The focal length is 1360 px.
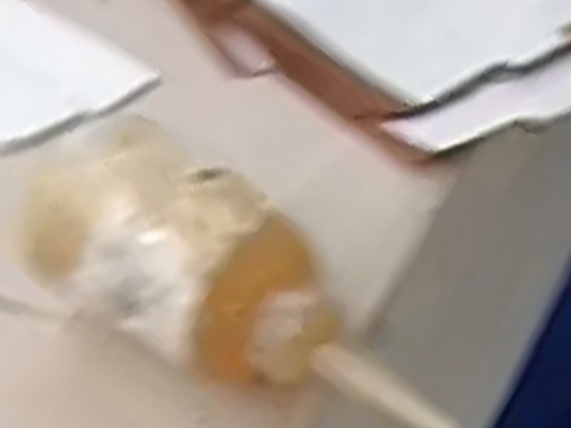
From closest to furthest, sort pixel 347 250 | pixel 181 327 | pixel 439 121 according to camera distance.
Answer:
pixel 181 327 → pixel 347 250 → pixel 439 121

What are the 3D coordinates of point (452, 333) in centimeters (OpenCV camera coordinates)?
(7.0, 5.0, 56.6)

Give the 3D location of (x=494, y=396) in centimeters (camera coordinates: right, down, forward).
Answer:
(9.7, 8.5, 62.6)

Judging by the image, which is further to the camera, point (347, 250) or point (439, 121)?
point (439, 121)

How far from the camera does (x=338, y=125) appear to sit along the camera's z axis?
1.809ft

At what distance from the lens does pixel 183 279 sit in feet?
1.40

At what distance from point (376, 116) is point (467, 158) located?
0.139 ft

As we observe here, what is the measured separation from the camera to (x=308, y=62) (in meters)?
0.58

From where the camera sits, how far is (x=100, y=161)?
457 millimetres

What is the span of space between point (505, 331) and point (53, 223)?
9.82 inches

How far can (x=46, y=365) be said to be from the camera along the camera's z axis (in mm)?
499

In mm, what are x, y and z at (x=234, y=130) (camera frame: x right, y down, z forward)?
(-21, -35, 577)

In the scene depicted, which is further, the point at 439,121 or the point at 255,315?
the point at 439,121

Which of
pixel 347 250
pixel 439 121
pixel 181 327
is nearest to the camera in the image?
pixel 181 327

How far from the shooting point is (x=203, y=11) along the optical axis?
627 millimetres

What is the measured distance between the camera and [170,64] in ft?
2.02

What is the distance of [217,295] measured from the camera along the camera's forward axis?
0.43 meters

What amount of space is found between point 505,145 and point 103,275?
19.0 cm

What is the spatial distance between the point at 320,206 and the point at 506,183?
0.345ft

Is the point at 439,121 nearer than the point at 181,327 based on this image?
No

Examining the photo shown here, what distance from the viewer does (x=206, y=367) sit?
1.431 ft

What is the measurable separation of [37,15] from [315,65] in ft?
0.59

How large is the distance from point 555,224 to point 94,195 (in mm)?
281
